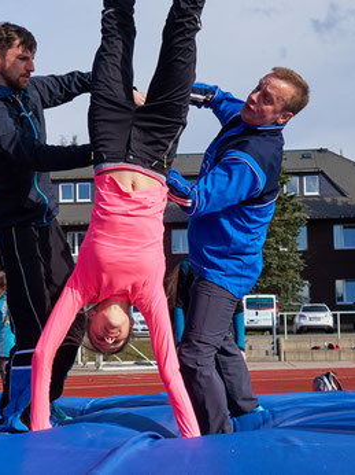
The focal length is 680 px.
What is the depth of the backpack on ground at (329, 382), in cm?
611.7
